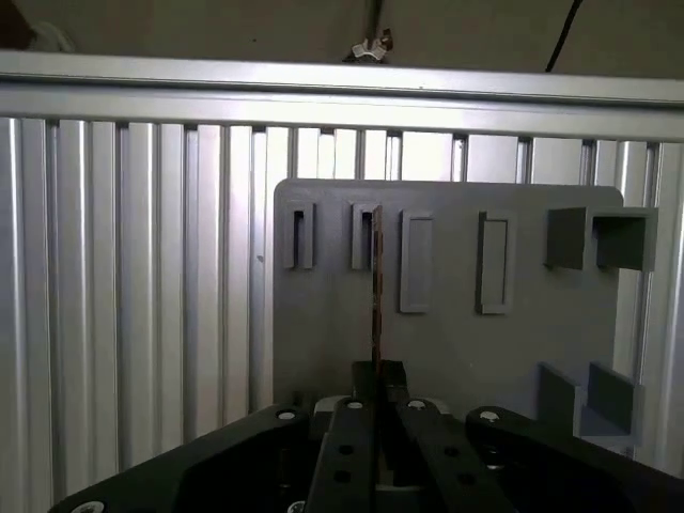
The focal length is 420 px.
**Question:** Please verify whether the lens is less than 45 centimeters from the slatted table at 140,278. (Y/N)
**Answer:** Y

**Question:** I want to know how far the spot at 128,40 is from the camera. In centimetres, please. Reply in plain English.
**Answer:** That's 96.6 centimeters.

**Question:** Depth estimate for the grey tray at 449,353, please. In centimetres, please. Reply in plain English.
**Answer:** Maybe 25.1 centimeters.

**Question:** Distance of the slatted table at 140,278 relative to the grey tray at 449,353 (centimetres)? Reply in plain English.
**Answer:** Best guess: 19.0 centimeters.

